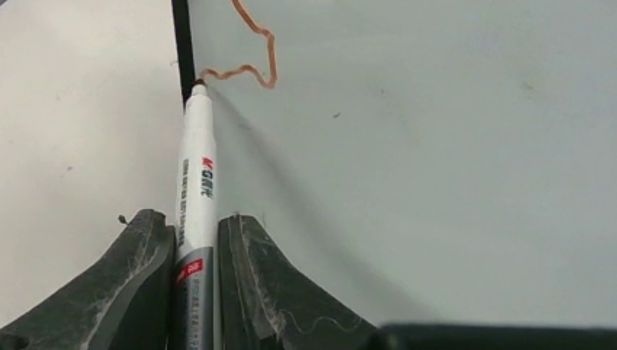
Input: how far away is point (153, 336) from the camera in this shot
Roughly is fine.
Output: roughly 4 inches
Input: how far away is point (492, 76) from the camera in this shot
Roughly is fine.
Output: roughly 6 inches
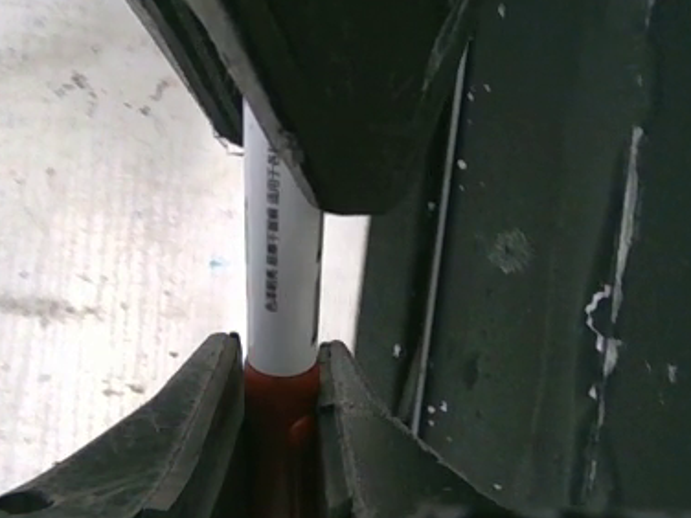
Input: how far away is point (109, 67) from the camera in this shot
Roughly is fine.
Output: roughly 11 inches
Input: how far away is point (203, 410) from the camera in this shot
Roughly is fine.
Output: roughly 4 inches
